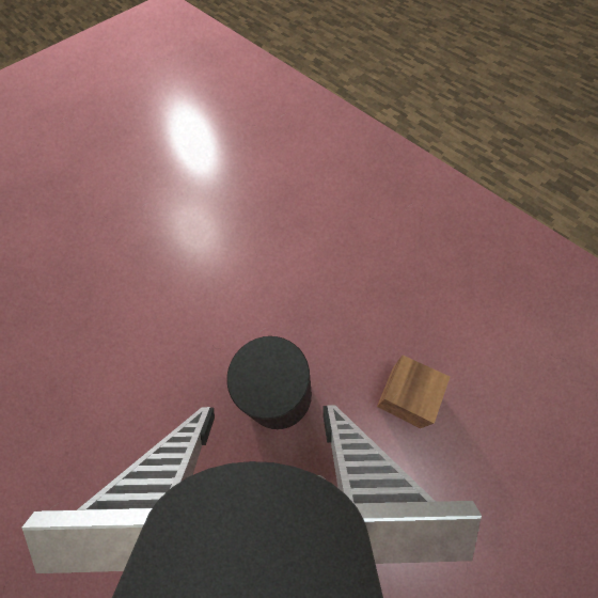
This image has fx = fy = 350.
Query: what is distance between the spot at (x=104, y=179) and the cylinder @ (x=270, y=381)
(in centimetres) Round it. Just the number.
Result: 25
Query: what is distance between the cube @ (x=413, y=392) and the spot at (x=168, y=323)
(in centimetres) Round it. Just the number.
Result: 16
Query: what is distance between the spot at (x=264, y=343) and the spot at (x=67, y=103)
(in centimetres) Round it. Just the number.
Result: 35
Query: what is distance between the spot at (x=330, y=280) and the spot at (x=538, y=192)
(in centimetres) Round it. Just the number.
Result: 116
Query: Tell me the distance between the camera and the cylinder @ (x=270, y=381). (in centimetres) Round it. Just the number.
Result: 17
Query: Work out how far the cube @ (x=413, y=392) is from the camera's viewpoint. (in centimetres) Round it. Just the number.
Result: 18
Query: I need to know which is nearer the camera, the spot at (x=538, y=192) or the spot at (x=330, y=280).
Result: spot at (x=330, y=280)
